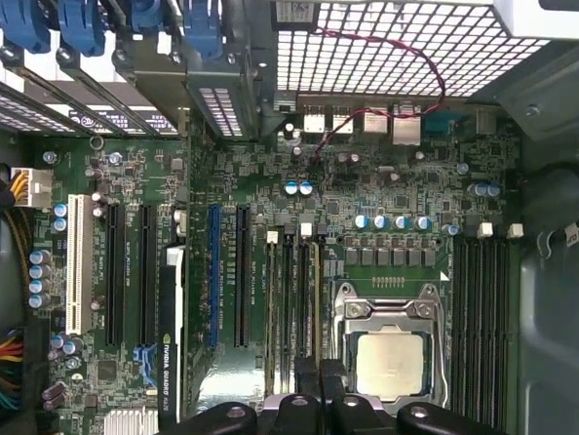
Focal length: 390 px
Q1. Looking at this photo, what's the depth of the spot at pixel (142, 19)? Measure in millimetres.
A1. 135 mm

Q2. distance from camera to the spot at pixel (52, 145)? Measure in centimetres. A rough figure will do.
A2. 25 cm

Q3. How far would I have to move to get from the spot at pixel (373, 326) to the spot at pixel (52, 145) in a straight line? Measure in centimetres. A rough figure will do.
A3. 24 cm

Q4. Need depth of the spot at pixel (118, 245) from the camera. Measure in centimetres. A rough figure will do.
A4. 24 cm

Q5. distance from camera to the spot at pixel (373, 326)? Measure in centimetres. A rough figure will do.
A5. 25 cm

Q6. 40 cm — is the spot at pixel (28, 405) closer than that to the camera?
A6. Yes

